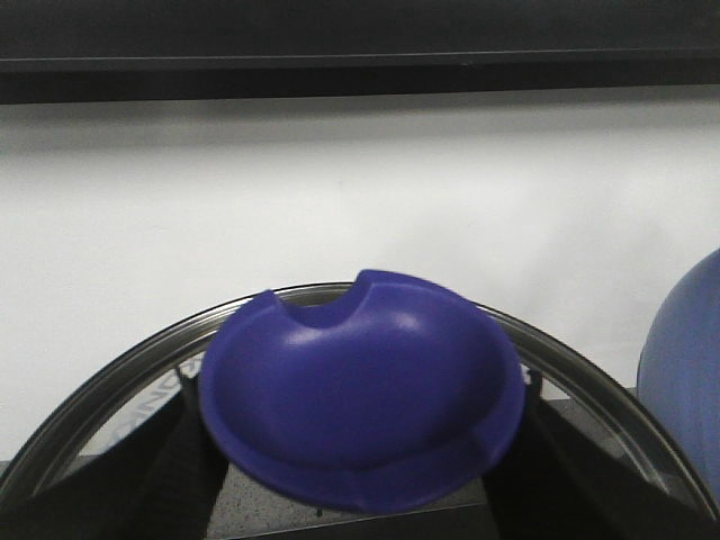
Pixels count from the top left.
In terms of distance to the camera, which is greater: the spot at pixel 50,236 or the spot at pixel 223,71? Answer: The spot at pixel 50,236
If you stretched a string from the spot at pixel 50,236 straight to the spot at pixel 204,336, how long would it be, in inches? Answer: 10.2 inches
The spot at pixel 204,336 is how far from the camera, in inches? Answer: 7.0 inches
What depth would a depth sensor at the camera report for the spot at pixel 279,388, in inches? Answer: 4.1 inches
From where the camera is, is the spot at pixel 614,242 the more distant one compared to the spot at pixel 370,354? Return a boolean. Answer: True
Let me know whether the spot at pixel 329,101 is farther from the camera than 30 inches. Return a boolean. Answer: False
